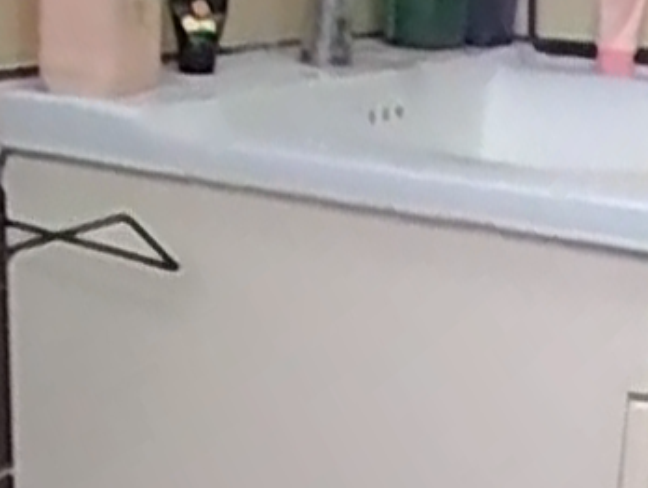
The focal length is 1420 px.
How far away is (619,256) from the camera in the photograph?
806 mm

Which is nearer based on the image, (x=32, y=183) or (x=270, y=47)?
(x=32, y=183)

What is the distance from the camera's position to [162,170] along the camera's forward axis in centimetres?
98.4

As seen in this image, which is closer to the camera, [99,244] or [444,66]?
[99,244]

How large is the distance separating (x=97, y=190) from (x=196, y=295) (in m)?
0.112

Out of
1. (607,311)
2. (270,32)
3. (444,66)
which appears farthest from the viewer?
(444,66)

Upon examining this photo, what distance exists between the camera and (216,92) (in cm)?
108.9

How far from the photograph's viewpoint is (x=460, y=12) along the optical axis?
54.67 inches

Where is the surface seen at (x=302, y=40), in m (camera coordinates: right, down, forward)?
(-0.018, -0.173, 1.221)

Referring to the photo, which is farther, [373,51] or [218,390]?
[373,51]

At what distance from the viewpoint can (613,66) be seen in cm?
143.7

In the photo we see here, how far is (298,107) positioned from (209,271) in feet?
0.762

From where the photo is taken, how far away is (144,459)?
3.172 feet

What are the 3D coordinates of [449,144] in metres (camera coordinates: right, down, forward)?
(0.114, -0.091, 1.289)

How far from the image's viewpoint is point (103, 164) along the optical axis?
39.07 inches

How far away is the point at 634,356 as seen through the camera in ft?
2.694

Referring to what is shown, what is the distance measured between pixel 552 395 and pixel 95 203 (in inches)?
13.38

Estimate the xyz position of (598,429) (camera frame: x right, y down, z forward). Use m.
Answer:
(0.163, 0.110, 0.832)

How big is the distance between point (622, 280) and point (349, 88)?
44.7 centimetres

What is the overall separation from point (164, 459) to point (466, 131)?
1.598ft

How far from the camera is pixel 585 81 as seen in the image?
1.419 metres

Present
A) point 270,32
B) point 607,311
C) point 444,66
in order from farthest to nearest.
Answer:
point 444,66 > point 270,32 > point 607,311

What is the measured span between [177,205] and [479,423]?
0.859 ft
